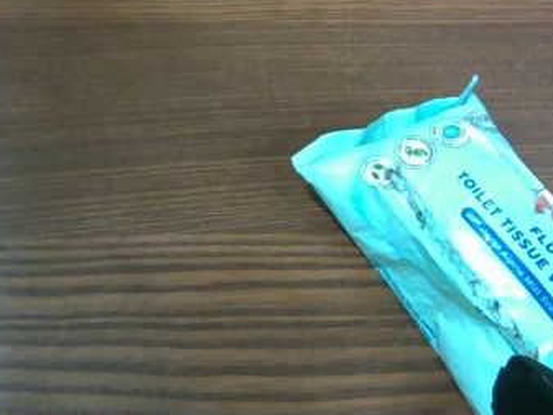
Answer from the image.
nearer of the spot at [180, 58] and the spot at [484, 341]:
The spot at [484, 341].
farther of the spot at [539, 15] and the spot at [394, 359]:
The spot at [539, 15].
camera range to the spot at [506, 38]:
29.5cm.
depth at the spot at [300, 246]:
21.8cm.
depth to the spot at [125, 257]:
20.4cm.
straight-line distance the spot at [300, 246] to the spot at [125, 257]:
7.0cm.
